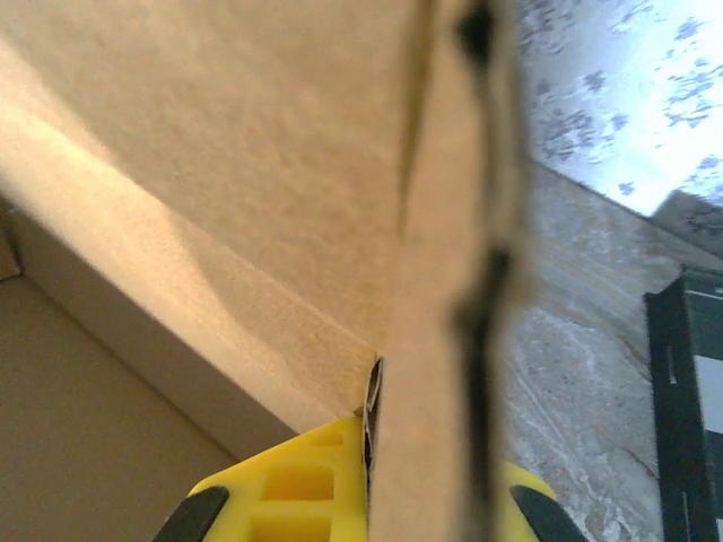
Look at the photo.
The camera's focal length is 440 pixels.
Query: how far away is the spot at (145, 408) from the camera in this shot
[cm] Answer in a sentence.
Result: Looking through the camera, the spot at (145, 408) is about 18.2 centimeters away.
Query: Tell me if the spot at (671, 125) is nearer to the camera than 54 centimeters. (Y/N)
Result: Y.
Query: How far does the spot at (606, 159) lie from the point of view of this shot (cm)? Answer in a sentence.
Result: From the viewpoint of this photo, the spot at (606, 159) is 32.1 centimeters away.
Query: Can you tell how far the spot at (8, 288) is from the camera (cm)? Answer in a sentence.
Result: Seen from the camera, the spot at (8, 288) lies at a depth of 20.6 centimeters.
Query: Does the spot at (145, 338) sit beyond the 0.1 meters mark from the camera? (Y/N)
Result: Y.
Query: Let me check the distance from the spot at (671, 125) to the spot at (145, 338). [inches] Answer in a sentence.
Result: Taking depth into account, the spot at (671, 125) and the spot at (145, 338) are 12.8 inches apart.
